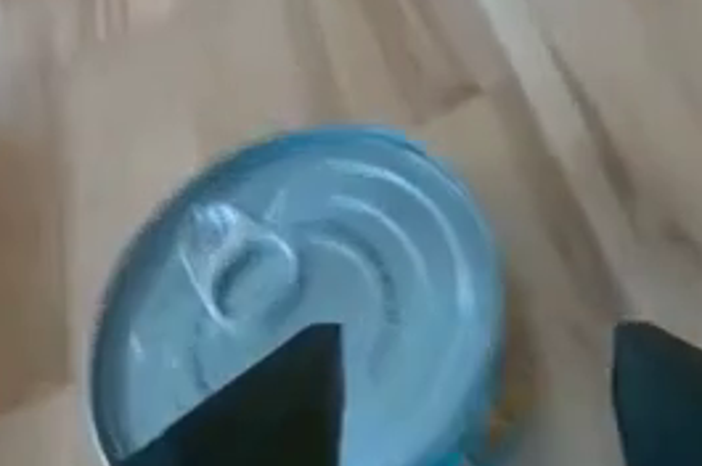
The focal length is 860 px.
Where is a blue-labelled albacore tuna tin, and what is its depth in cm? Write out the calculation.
Position in the image: (327, 231)
Edges: (136, 241), (513, 422)
Size in pixels = √((513 - 136)² + (422 - 241)²) = 418 px
Real size ≈ 8.7 cm
Distance = focal length · real size / size in pixels = 860 · 8.7 / 418 = 17.9 cm
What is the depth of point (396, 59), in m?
0.233
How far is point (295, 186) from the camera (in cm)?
17.8
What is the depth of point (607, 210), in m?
0.189
